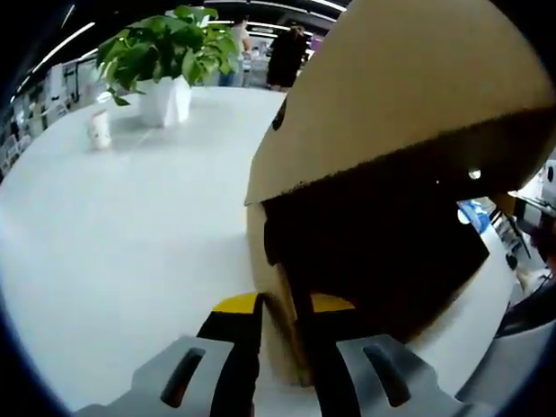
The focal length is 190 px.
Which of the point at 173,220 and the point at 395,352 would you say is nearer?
the point at 395,352

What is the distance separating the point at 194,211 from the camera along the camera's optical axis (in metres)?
0.219

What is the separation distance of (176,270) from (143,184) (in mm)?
158

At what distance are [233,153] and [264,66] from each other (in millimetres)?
2922

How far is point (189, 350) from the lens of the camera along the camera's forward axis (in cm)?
5.1

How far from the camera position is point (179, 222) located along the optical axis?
8.00 inches

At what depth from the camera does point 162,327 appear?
0.390 feet

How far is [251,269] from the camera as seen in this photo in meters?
0.180

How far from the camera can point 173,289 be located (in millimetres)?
148

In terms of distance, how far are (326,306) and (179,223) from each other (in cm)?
18.7

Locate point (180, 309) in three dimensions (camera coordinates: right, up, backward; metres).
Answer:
(-0.087, -0.090, -0.136)

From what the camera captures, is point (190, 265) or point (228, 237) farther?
point (228, 237)

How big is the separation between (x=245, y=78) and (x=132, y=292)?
10.624ft

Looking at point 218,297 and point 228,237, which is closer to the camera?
point 218,297

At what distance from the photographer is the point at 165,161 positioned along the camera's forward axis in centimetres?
28.1

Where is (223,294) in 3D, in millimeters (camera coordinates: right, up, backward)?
(-51, -79, -158)

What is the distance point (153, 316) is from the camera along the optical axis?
0.123 metres

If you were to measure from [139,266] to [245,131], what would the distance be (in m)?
0.354

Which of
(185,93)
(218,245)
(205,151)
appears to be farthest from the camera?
(185,93)

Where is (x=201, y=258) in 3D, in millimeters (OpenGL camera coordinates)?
(-78, -51, -178)

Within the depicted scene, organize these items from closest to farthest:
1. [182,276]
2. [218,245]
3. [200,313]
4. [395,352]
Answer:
[395,352] → [200,313] → [182,276] → [218,245]

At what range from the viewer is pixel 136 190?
223mm

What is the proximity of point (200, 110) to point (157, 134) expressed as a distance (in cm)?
19.7
